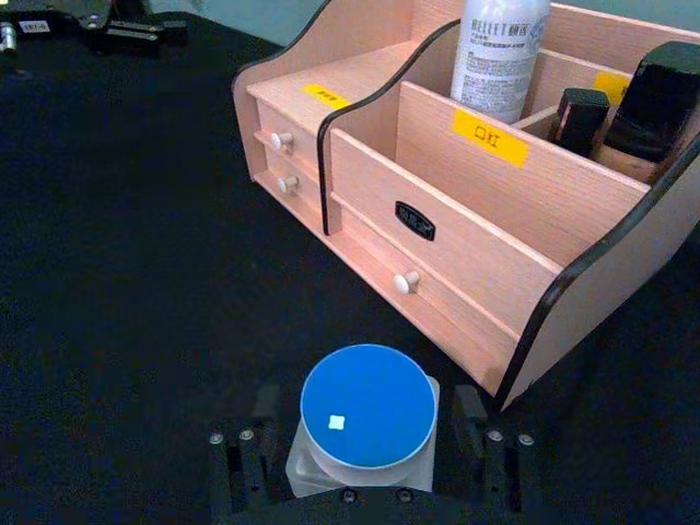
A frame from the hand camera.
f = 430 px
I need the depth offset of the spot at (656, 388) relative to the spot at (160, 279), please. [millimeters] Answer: Around -76 millimetres
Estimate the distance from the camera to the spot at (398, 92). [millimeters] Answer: Around 279 millimetres
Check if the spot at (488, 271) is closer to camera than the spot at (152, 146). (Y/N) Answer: Y
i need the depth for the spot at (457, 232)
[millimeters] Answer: Around 207 millimetres
